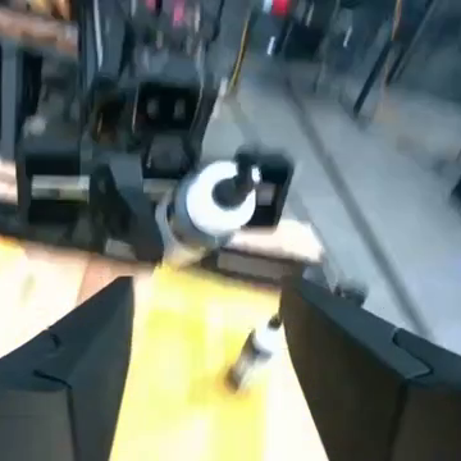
Compute the distance along the gripper's forward axis from the finger tips to the cap at (210, 199). Around 0.072 m to go.
